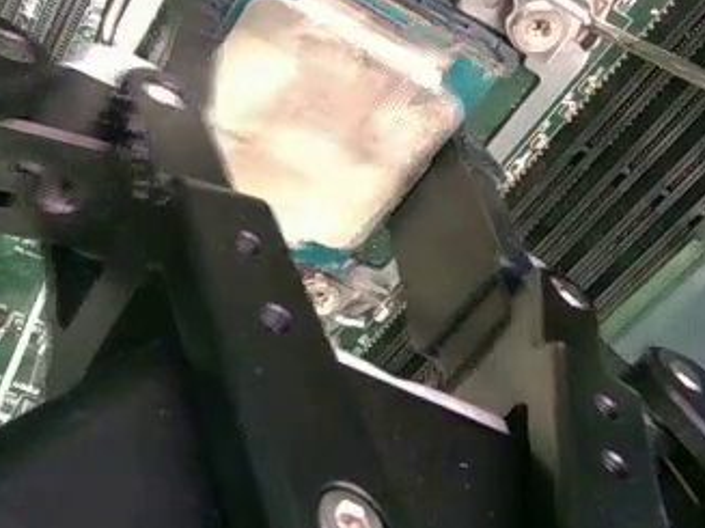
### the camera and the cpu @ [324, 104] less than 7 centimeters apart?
No

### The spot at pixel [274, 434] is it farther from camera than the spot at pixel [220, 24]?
No

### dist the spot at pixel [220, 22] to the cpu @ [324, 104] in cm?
2.2

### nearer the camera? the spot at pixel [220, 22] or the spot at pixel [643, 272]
spot at pixel [220, 22]

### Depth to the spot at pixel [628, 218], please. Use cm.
17.7

